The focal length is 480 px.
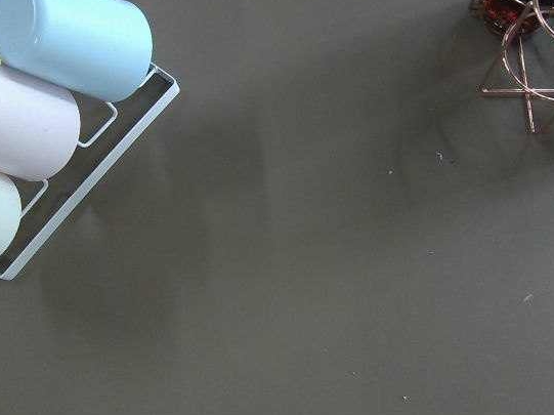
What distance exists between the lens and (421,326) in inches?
14.80

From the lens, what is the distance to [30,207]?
0.43 metres

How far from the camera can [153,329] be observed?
391 millimetres

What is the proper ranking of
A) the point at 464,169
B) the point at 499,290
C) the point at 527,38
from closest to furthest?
the point at 499,290
the point at 464,169
the point at 527,38

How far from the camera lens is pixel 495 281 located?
1.255ft

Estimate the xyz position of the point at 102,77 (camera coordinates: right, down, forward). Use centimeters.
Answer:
(-12.2, -9.1, 33.8)

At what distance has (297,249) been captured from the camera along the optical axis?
40.2 cm

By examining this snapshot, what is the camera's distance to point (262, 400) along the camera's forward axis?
0.37 metres

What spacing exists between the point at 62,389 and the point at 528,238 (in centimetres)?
39.9

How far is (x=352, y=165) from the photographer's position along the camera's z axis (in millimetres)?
421

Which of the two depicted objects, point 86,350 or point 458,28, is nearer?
point 86,350

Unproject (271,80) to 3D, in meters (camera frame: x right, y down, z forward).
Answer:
(-0.005, -0.120, 0.452)

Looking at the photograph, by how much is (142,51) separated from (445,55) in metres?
0.28

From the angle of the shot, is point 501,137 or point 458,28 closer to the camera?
point 501,137

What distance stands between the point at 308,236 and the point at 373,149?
0.10 meters

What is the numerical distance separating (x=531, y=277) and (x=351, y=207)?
15.6 cm

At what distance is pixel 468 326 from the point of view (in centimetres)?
37.3

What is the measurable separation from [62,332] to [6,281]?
7.0cm

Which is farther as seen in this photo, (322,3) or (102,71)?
(322,3)

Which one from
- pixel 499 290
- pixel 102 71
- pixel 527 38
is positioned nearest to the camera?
pixel 102 71

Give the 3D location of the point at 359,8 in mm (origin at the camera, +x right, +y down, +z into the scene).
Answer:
(81, -194, 468)

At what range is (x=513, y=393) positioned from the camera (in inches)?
14.02

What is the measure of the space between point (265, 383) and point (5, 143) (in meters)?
0.25
